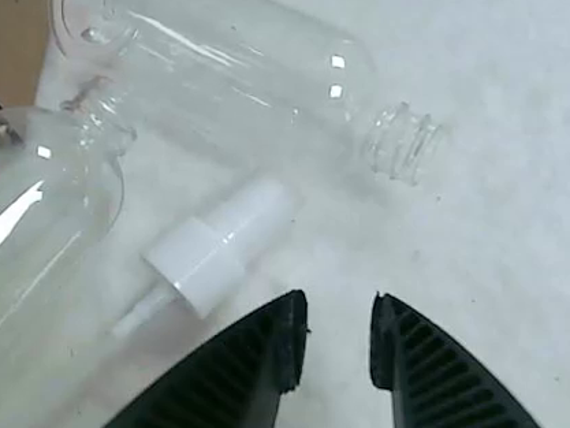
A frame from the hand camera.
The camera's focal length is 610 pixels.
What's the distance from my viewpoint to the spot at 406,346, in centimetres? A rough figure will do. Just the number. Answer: 12
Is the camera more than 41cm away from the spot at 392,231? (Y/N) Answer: N.
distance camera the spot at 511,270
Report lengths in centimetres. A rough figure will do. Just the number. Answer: 17
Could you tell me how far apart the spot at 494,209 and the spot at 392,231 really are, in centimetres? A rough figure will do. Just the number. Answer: 3
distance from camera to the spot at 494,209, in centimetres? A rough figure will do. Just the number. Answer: 18
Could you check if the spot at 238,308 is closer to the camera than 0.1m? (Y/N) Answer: N.
